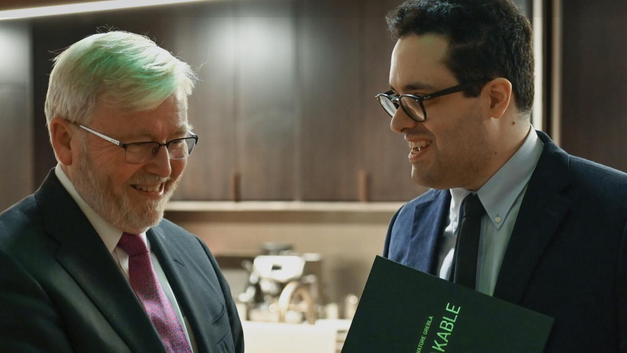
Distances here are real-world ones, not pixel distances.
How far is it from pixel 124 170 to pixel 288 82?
2539 mm

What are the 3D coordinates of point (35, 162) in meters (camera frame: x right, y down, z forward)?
(-1.78, -0.09, 3.96)

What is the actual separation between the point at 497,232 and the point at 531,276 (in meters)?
0.14

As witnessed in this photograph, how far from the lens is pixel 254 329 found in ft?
9.72

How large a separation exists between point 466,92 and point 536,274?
1.27ft

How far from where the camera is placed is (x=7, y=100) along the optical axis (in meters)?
3.88

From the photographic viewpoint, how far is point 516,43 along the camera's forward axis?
1.27 meters

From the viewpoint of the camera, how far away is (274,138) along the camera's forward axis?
3781 millimetres

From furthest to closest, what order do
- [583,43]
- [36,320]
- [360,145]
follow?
[360,145]
[583,43]
[36,320]

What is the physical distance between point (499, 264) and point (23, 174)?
3.52m

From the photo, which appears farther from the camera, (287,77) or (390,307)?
(287,77)

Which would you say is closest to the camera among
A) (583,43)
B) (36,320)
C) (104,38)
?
(36,320)

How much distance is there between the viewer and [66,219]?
1.21 meters

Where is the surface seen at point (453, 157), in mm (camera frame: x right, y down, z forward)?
(288, -39, 1271)

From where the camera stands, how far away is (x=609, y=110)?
2.94 m

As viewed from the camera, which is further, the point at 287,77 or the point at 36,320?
the point at 287,77

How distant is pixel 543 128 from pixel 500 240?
2.08 m

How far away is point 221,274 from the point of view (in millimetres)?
1541

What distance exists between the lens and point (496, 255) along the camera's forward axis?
1.22m

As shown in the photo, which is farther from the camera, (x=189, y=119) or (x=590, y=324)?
(x=189, y=119)

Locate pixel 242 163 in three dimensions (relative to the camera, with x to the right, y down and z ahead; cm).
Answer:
(-44, -8, 383)

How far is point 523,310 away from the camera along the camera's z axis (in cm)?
102

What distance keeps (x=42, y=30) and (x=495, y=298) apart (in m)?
3.71
